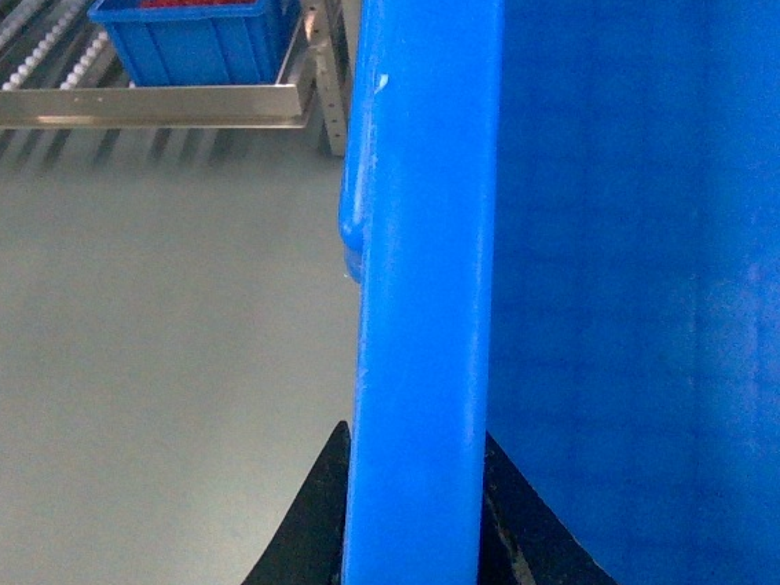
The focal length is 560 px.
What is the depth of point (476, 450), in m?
0.067
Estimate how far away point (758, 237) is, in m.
0.220
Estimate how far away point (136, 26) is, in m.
1.067
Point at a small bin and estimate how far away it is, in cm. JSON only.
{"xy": [196, 37], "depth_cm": 106.7}
